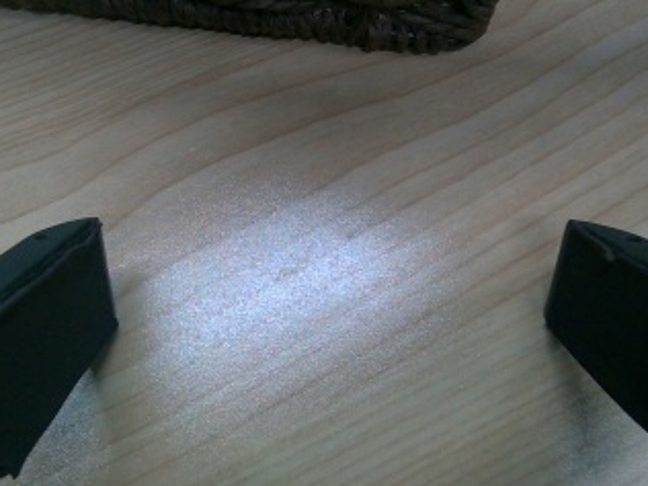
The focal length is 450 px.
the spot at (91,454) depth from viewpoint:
9 centimetres
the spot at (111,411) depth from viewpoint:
9 centimetres
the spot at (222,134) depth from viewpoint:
12 centimetres
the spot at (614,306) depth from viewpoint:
7 centimetres
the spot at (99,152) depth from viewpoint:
11 centimetres
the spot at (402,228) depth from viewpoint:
11 centimetres
